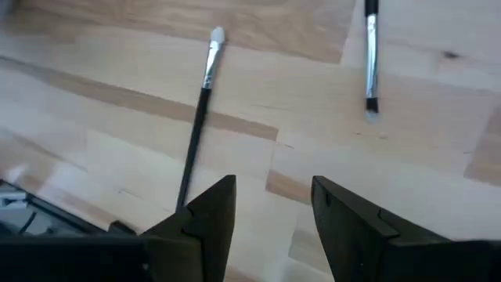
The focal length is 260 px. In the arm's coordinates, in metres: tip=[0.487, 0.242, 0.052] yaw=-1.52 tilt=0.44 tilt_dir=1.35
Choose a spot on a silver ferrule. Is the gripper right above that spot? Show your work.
Silver ferrule: pixel (216, 46)
Spot straight below the gripper: (304, 152)
Error right in the picture ≈ -0.059 m
Error up in the picture ≈ 0.064 m
Picture right, in the arm's axes = (cos(yaw), sin(yaw)) = (cos(-1.52), sin(-1.52)) = (0.051, -0.999)
Picture up, in the arm's axes = (-sin(yaw), cos(yaw)) = (0.999, 0.051)
Move = error right × picture right + error up × picture up = -0.059 × (0.051, -0.999) + 0.064 × (0.999, 0.051) = (0.061, 0.062) m
New position = tip + move = (0.487, 0.242) + (0.061, 0.062) = (0.548, 0.304) m
Distance to move = √(0.061² + 0.062²) = 0.087 m
Lined up (within 0.02 m)? 0.087 ≥ 0.02, so no
